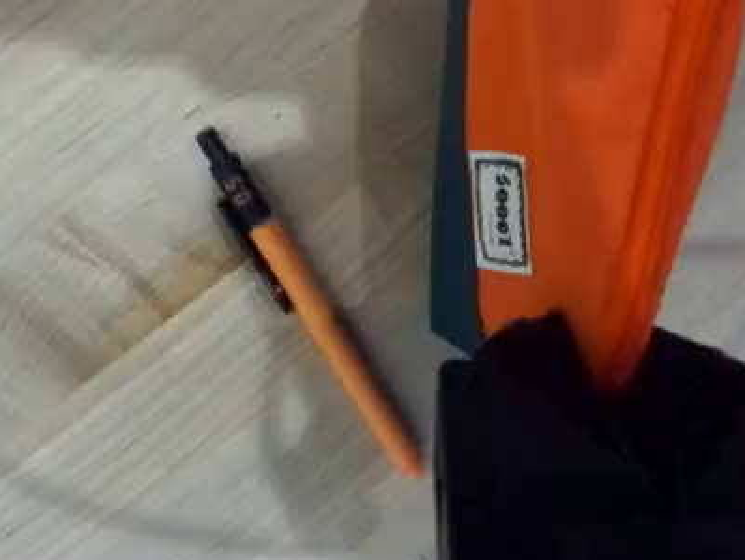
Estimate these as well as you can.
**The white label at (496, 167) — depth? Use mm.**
Somewhere near 193 mm.

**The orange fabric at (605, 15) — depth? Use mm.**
Somewhere near 165 mm.

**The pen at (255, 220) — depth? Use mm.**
Somewhere near 219 mm.

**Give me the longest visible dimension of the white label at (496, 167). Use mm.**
I make the white label at (496, 167) about 33 mm.

